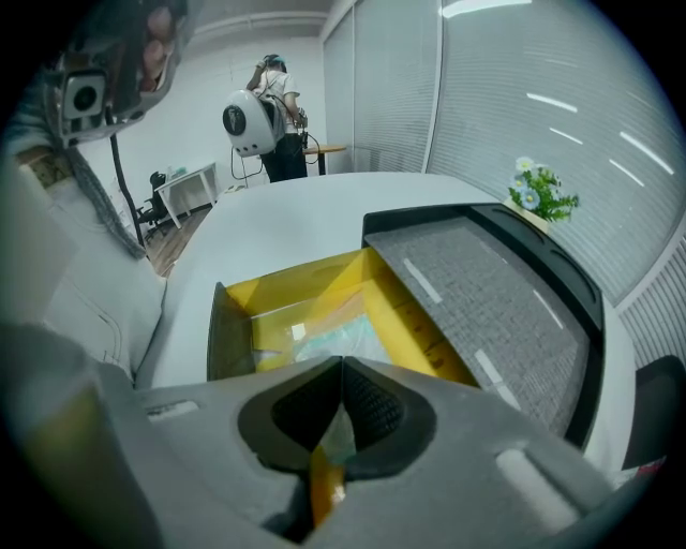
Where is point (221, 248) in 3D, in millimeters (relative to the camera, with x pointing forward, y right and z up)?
(225, -198, 46)

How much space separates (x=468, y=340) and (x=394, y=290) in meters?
0.094

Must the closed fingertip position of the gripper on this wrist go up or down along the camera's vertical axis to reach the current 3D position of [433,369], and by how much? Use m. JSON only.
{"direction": "down", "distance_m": 0.019}

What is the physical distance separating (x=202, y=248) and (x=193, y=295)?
0.376ft

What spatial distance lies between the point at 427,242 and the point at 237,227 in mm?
312

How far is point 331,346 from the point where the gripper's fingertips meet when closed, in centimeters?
2.9

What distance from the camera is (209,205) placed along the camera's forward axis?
231.5 cm

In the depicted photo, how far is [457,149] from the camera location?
57.5 centimetres

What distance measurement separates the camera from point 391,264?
10.7 centimetres

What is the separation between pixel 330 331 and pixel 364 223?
98mm

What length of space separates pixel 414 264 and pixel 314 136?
119.94 inches

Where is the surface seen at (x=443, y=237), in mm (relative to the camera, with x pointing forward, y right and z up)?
(131, 90, 35)

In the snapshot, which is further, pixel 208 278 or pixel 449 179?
pixel 449 179

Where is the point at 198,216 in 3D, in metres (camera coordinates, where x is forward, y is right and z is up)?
(2.154, -2.504, 1.051)

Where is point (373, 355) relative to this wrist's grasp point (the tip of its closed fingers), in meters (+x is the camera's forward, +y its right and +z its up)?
(0.021, 0.032, -0.013)

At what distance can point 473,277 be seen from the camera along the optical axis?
98mm

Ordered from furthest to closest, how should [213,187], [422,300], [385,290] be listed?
[213,187] → [385,290] → [422,300]

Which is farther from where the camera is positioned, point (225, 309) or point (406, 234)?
point (406, 234)

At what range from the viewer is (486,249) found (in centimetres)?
12.0

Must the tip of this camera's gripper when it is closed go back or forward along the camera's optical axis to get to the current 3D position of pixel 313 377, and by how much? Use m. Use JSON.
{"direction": "back", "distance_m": 0.031}

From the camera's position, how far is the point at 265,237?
24.0 cm

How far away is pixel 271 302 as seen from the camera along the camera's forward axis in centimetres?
13.8

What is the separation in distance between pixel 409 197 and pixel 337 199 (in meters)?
0.181

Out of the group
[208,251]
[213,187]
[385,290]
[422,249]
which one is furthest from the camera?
[213,187]

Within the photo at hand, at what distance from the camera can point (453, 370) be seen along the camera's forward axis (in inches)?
4.08

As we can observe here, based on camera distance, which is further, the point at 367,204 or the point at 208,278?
the point at 367,204

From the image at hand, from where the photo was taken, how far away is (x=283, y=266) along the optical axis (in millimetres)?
194
